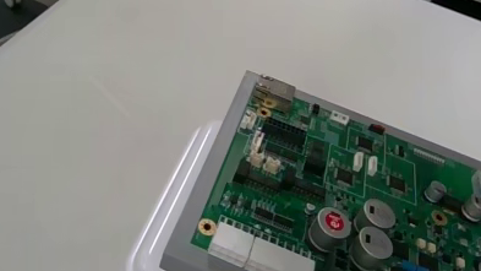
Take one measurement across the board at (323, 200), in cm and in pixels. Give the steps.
Actual size ≈ 14.9 cm
Opposite edges: (224, 158), (474, 265)
Size in pixels = √((474 − 224)² + (265 − 158)²) = 272 px
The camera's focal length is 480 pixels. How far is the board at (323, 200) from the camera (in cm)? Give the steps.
Depth = focal length × actual size ÷ size in pixels = 480 × 14.9 ÷ 272 = 26.3 cm
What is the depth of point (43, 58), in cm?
52.7
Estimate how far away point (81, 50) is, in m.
0.551
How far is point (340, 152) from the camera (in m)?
0.304
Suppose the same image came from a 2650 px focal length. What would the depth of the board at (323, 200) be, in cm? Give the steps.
Depth = focal length × actual size ÷ size in pixels = 2650 × 14.9 ÷ 272 = 145.2 cm
